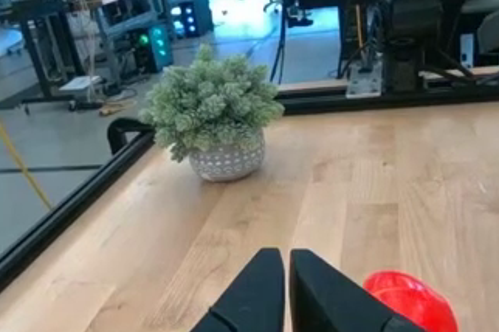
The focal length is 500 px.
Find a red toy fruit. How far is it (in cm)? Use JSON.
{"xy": [391, 286], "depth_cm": 31.0}
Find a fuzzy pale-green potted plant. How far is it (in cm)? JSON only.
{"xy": [213, 107], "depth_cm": 51.7}
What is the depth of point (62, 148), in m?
3.472
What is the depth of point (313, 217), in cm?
49.1
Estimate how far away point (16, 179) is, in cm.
305.6
